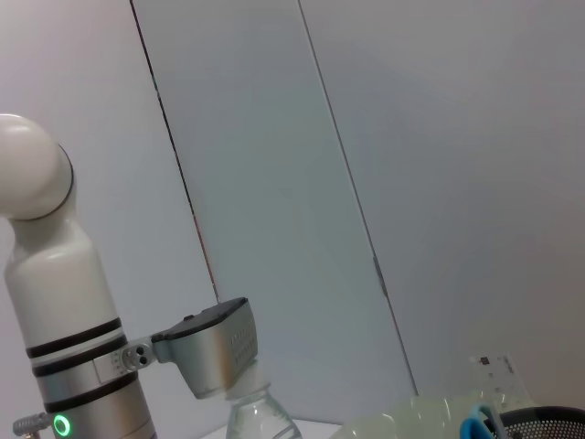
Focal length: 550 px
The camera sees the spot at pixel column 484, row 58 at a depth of 48.4 cm.
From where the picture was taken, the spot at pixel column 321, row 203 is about 68.7 cm away.
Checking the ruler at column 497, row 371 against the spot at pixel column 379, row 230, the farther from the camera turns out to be the spot at pixel column 379, row 230.
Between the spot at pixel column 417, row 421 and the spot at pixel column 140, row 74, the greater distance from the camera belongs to the spot at pixel column 140, row 74.
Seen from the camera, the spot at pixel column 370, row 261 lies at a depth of 64.3 cm.
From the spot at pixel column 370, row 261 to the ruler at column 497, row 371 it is 28.5 cm.
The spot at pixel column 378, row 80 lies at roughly 57.6 cm from the camera.
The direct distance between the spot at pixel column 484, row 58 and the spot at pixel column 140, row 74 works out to 63.6 cm.
